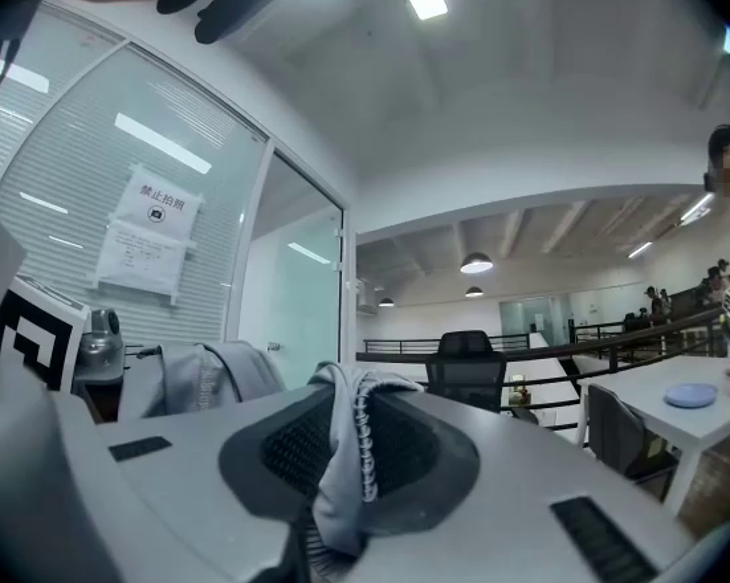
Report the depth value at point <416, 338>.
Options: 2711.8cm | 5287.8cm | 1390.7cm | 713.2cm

713.2cm

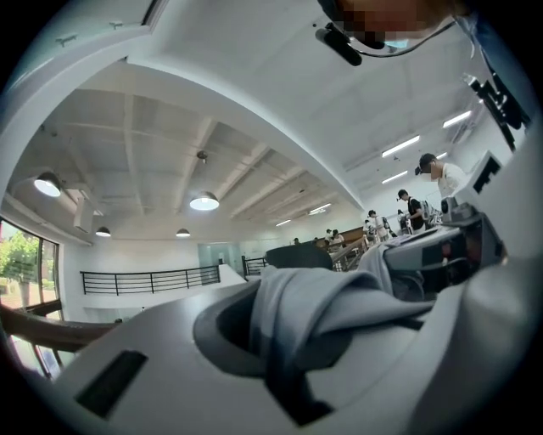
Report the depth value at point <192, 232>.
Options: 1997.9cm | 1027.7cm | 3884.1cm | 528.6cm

528.6cm

